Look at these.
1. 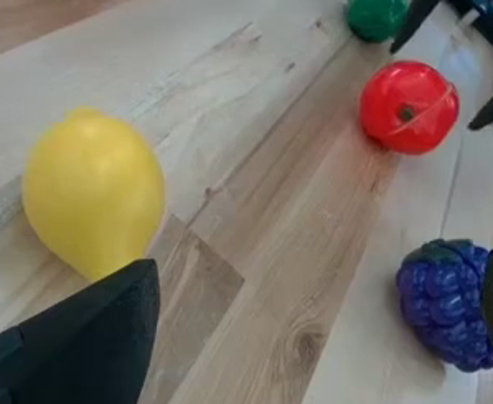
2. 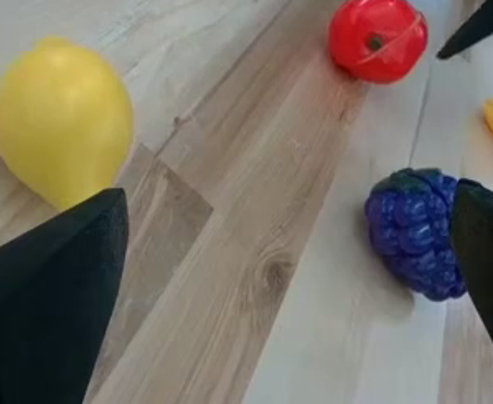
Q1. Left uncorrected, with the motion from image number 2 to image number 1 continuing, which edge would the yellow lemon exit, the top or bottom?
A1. Bottom

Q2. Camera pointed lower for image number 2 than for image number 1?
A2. Yes

